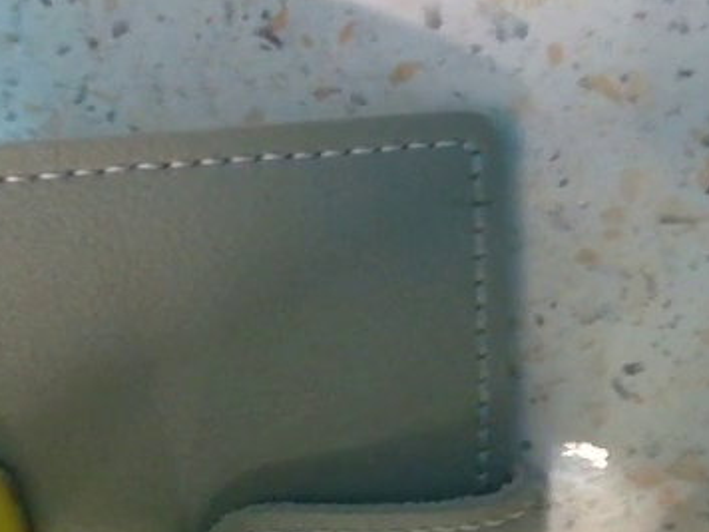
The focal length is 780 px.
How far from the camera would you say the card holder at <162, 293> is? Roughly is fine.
approximately 9 cm
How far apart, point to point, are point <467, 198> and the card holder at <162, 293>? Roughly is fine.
approximately 4 cm
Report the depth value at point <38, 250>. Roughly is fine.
approximately 9 cm
